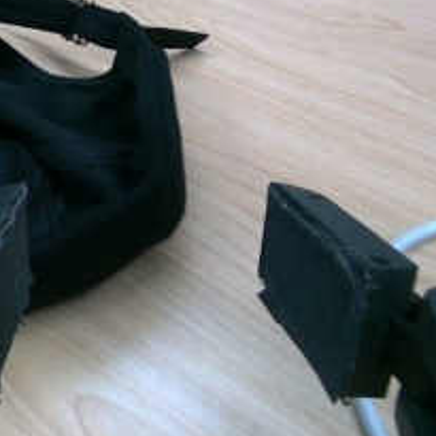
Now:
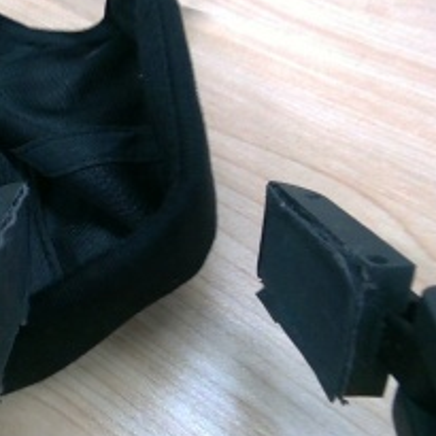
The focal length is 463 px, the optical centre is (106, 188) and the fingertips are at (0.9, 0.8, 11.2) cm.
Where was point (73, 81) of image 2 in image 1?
[86, 105]
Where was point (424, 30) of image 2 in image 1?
[357, 68]
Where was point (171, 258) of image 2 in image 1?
[144, 233]
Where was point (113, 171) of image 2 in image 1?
[112, 171]
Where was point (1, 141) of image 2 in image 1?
[26, 142]
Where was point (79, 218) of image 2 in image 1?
[80, 205]
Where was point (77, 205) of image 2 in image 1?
[81, 194]
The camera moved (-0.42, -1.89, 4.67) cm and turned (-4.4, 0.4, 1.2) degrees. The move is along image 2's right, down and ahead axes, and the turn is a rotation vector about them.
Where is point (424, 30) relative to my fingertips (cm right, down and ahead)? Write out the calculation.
In image 1: (357, 68)
Lens distortion: small
Corrected for the turn = (357, 68) rotated by (4.4, -0.4, -1.2) degrees = (356, 24)
Parallax in x = 356 - 424 = -68 px
Pixels from centre = 356 - 106 = 250 px
Depth = (focal length * move right - pixels from centre * move ahead) / parallax = (463 * (-0.42) - 250 * 4.67) / (-68) = (-194.46 - 1167.5) / (-68) = -1361.96 / (-68) = 20.0 cm
Right of the camera: about 13.9 cm
Down from the camera: about -6.9 cm
Offset = (right, down, depth) - fingertips = (13.9, -6.9, 20.0) - (0.9, 0.8, 11.2) = (13.0, -7.7, 8.8) cm
Is that point where the fingertips would close? no
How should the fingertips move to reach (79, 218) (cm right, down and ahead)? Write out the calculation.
In image 1: (80, 205)
Lens distortion: small
Corrected for the turn = (80, 205) rotated by (4.4, -0.4, -1.2) degrees = (77, 170)
Parallax in y = 170 - 218 = -48 px
Pixels from centre = 170 - 188 = -18 px
Depth = (focal length * move down - pixels from centre * move ahead) / parallax = (463 * (-1.89) - (-18) * 4.67) / (-48) = (-875.07 - (-84.06)) / (-48) = -791.01 / (-48) = 16.5 cm
Right of the camera = (x - centre x) * depth / focal length = (79 - 106) * 16.5 / 463 = -1.0 cm
Down from the camera = (y - centre y) * depth / focal length = (218 - 188) * 16.5 / 463 = 1.1 cm
Offset = (right, down, depth) - fingertips = (-1.0, 1.1, 16.5) - (0.9, 0.8, 11.2) = (-1.9, 0.3, 5.3) cm
Is that point where the fingertips would close? no
